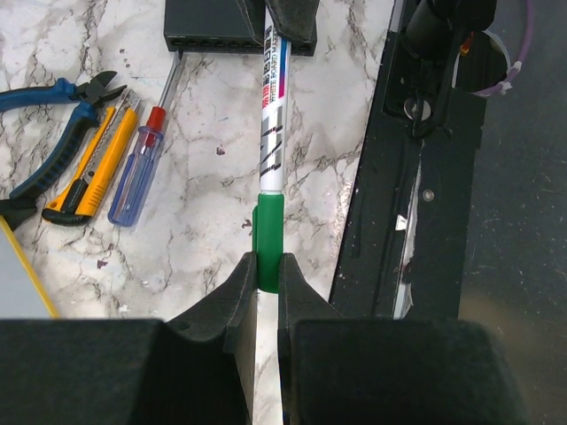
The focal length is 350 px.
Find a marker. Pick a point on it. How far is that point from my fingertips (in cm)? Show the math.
Where the fingertips would meet: at (270, 260), depth: about 14.9 cm
Marker: at (268, 212), depth: about 14.0 cm
Ahead = object depth - fingertip depth = 14.0 - 14.9 = -0.9 cm
Right of the fingertips: about 0.0 cm
Down from the fingertips: about -2.1 cm
Distance = sqrt(ahead^2 + right^2 + down^2) = sqrt((-0.9)^2 + 0.0^2 + (-2.1)^2) = 2.3 cm
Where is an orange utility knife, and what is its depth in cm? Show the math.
Location: (75, 205)
Edges: (61, 224), (139, 102)
Span in pixels = sqrt((139 - 61)^2 + (224 - 102)^2) = 145 px
Actual span: about 13.7 cm
Depth = focal length * actual span / span in pixels = 350 * 13.7 / 145 = 33.1 cm
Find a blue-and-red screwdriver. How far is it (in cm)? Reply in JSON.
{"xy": [143, 161], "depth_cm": 32.1}
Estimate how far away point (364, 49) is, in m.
0.397
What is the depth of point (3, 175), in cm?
32.1
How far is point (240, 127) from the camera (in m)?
0.358
